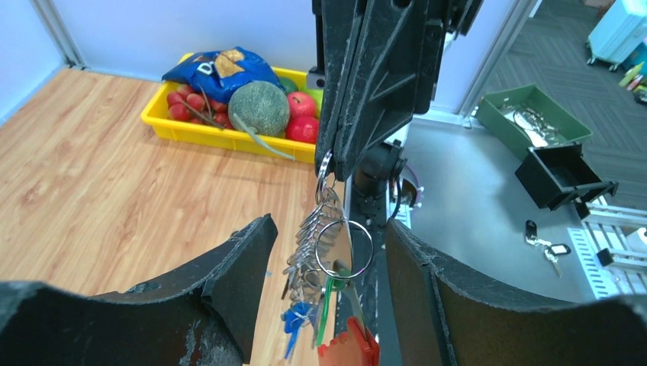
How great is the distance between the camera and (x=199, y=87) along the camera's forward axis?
0.675 meters

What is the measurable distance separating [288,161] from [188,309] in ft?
2.105

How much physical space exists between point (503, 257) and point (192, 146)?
0.654 meters

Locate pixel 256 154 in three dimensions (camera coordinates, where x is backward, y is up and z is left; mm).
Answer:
(-698, 67, 154)

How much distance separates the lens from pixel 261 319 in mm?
498

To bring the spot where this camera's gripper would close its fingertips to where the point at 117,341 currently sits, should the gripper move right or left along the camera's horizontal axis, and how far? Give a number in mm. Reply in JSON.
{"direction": "left", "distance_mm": 29}

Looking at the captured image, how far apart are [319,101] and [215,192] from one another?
306mm

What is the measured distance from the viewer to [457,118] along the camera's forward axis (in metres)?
0.858

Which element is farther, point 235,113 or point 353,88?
point 235,113

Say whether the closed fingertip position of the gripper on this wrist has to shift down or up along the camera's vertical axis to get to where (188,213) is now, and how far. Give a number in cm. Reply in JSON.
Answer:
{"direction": "down", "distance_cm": 3.1}

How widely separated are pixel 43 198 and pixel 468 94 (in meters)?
0.924

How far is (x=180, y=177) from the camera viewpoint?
638 millimetres

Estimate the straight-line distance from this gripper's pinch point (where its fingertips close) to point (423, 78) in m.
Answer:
0.097

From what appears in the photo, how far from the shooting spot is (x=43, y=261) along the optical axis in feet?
1.670

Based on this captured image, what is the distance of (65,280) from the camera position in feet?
1.624

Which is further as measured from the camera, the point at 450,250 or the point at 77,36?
the point at 77,36

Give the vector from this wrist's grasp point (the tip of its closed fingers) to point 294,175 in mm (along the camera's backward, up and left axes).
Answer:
(-527, 39, 69)

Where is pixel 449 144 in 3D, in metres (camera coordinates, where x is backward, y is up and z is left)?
(-0.796, 0.101, -0.290)

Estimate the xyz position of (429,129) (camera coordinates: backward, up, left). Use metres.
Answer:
(-0.820, 0.142, -0.250)

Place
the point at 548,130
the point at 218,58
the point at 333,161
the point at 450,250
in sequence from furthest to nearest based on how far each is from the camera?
1. the point at 548,130
2. the point at 218,58
3. the point at 450,250
4. the point at 333,161

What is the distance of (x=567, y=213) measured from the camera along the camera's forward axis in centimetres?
70.4

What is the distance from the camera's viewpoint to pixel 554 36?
3.243 metres

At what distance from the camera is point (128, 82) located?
78.6cm

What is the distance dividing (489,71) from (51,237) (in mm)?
929

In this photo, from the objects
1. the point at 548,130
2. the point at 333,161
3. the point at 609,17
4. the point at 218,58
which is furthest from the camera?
the point at 609,17

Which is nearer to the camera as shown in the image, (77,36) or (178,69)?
(178,69)

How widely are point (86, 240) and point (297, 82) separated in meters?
0.532
